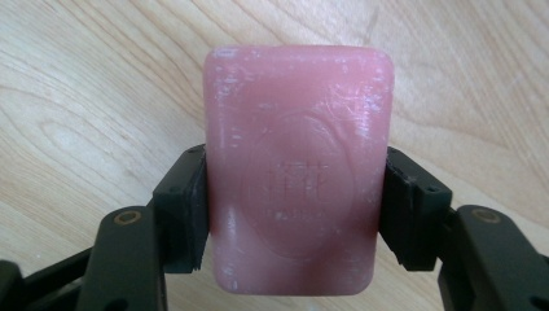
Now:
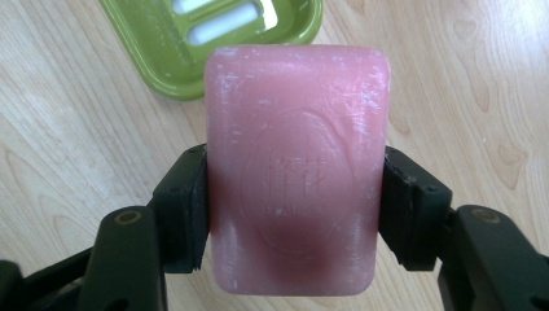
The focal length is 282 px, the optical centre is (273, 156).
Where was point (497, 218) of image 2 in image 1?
on the gripper
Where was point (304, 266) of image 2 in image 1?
moved
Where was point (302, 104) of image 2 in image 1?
moved
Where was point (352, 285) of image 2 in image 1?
moved
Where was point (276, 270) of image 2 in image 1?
moved
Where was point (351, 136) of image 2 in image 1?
moved
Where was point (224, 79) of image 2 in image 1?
moved
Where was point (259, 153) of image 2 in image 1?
moved
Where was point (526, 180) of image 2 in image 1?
out of view
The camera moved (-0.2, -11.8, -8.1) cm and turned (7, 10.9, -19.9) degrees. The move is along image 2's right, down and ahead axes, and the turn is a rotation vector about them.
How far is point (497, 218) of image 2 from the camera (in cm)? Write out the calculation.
Same point in image 1: it moves with the camera, so can't triangulate
Depth by eye ≈ 6.8 cm
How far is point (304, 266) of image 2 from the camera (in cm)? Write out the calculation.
Same point in image 1: it moved, so can't triangulate
Depth by eye ≈ 8.3 cm
